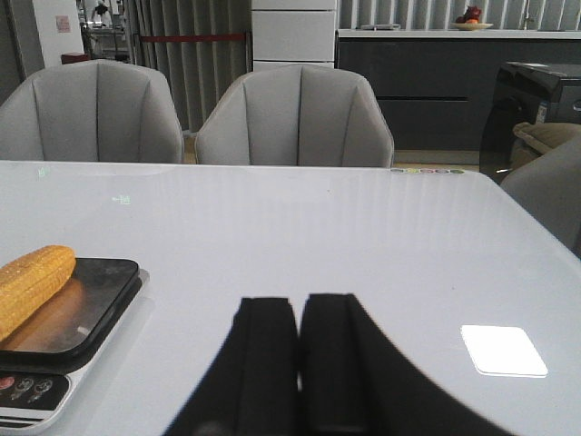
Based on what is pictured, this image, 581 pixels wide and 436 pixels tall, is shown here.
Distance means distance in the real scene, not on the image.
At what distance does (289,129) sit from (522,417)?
3.007 feet

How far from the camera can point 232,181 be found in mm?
800

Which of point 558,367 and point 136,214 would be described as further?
point 136,214

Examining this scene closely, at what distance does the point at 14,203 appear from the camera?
27.67 inches

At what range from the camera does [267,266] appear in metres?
0.52

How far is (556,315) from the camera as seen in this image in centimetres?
43.8

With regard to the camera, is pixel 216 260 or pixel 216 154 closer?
pixel 216 260

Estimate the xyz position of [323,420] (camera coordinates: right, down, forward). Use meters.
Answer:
(0.006, 0.036, 0.077)

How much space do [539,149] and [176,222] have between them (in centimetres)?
127.1

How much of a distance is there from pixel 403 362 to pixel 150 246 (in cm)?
52.3

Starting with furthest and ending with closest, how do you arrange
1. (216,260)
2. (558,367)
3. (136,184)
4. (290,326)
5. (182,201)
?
1. (136,184)
2. (182,201)
3. (216,260)
4. (558,367)
5. (290,326)

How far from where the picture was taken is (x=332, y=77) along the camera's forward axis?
1122mm

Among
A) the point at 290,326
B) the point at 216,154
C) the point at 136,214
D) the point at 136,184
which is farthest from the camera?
the point at 216,154

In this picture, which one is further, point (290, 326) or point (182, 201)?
point (182, 201)

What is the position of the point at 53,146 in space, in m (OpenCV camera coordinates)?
(-0.601, -0.155, 1.154)

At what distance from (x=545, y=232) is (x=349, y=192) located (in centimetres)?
28.5

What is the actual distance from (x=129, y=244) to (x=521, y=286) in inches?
18.27

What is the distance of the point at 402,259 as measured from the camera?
21.24 inches

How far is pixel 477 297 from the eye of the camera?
46.5cm

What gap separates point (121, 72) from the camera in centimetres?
115.1

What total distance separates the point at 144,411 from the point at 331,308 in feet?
0.91

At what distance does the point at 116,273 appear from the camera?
1.421 feet

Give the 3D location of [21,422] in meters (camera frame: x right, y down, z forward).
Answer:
(-0.173, 0.140, 0.291)
